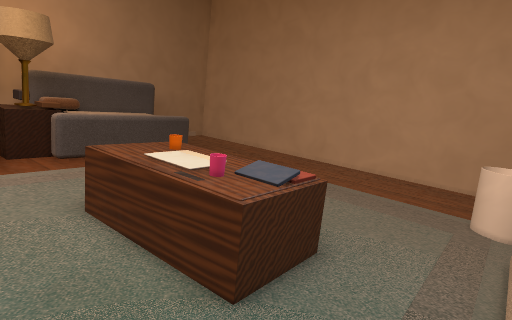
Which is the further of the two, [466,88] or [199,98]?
[199,98]

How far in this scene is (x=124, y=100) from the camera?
4.70 m

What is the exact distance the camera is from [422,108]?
404.1cm

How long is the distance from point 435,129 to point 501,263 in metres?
2.31

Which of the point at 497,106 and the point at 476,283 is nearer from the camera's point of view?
the point at 476,283

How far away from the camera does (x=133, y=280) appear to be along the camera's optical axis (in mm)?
1414

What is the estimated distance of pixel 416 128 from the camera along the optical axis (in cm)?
410.1

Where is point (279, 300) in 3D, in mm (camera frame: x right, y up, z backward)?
(99, -591, -1382)

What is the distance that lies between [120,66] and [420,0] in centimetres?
421.5

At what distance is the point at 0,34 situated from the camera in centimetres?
309.2

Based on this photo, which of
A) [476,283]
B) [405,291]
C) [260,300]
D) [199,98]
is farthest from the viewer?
[199,98]

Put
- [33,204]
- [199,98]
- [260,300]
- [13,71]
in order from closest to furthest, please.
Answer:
[260,300] → [33,204] → [13,71] → [199,98]

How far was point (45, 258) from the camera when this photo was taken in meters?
1.51

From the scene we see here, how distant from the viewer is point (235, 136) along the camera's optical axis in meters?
6.01

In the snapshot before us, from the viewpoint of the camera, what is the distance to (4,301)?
120.2 centimetres

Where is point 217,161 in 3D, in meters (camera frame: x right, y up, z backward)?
(-0.182, -0.007, -1.552)

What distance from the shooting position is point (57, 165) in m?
3.21

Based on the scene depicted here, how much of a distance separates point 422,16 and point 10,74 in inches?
197.98

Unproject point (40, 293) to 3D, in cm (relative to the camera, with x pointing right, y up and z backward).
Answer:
(-83.1, -51.5, -126.7)

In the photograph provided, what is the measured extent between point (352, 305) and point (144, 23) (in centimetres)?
516.1

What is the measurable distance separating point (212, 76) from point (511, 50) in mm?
4518

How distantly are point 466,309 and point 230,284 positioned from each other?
41.98 inches

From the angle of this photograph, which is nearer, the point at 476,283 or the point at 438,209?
the point at 476,283
